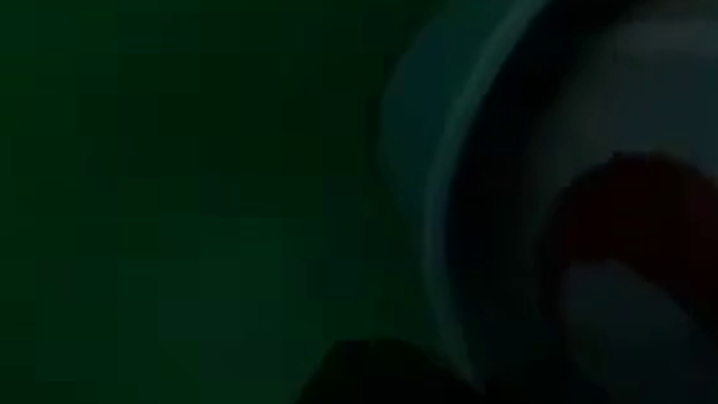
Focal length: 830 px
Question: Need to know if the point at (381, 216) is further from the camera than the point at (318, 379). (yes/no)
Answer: Yes

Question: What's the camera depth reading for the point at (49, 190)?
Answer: 6 inches.

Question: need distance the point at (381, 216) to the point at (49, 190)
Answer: Somewhere around 3 inches.

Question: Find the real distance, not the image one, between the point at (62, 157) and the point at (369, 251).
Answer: It comes to 3 inches.

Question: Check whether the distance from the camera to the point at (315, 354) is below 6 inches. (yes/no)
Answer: No

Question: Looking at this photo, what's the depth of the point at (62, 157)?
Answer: It's 6 inches away.

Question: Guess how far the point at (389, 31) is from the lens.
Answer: It's about 7 inches away.

